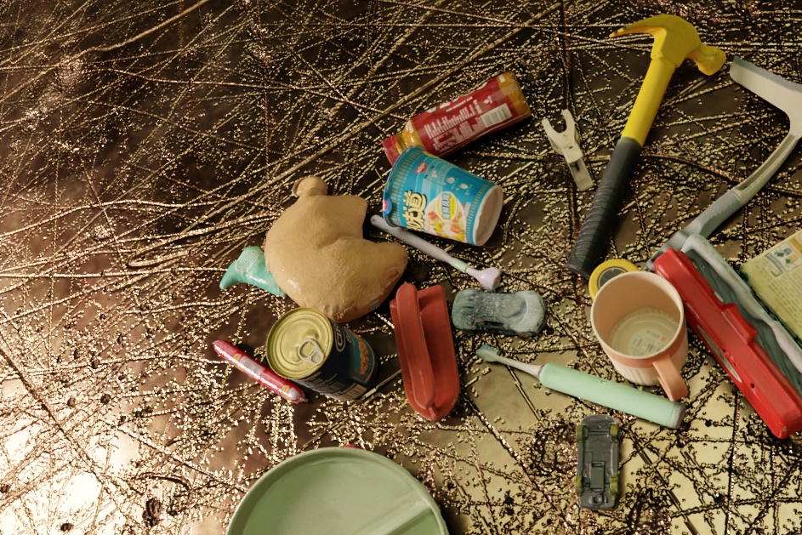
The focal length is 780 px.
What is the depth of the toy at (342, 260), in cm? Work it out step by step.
Opposite edges: (273, 222), (392, 290)
True span ≈ 15.9 cm
Apparent span = √((392 − 273)² + (290 − 222)²) = 137 px
Depth = focal length × true span / apparent span = 780 × 15.9 / 137 = 90.5 cm
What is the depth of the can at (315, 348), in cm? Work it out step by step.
Opposite edges: (270, 329), (374, 381)
True span ≈ 12.3 cm
Apparent span = √((374 − 270)² + (381 − 329)²) = 116 px
Depth = focal length × true span / apparent span = 780 × 12.3 / 116 = 82.7 cm
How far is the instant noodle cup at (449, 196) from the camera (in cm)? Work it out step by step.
Opposite edges: (388, 174), (494, 227)
True span ≈ 13.3 cm
Apparent span = √((494 − 388)² + (227 − 174)²) = 119 px
Depth = focal length × true span / apparent span = 780 × 13.3 / 119 = 87.2 cm
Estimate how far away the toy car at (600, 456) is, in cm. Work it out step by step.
Opposite edges: (598, 414), (597, 509)
True span ≈ 9.1 cm
Apparent span = √((598 − 597)² + (509 − 414)²) = 95 px
Depth = focal length × true span / apparent span = 780 × 9.1 / 95 = 74.7 cm
